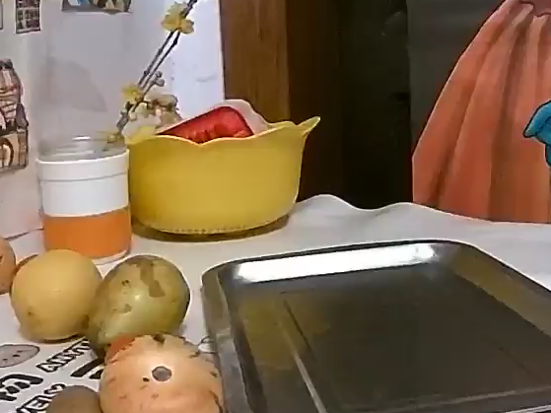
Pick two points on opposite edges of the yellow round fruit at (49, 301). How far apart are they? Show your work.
Actual span ≈ 5.8 cm
Endpoints: (36, 339), (67, 251)
Span in pixels = √((67 - 36)² + (339 - 251)²) = 93 px
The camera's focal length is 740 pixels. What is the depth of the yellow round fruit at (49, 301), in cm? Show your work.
Depth = focal length × actual span / span in pixels = 740 × 5.8 / 93 = 46.2 cm
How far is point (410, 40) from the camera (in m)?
0.977
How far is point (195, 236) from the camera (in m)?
0.738
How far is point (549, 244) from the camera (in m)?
0.640
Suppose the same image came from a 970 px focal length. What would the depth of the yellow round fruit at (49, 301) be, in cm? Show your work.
Depth = focal length × actual span / span in pixels = 970 × 5.8 / 93 = 60.5 cm
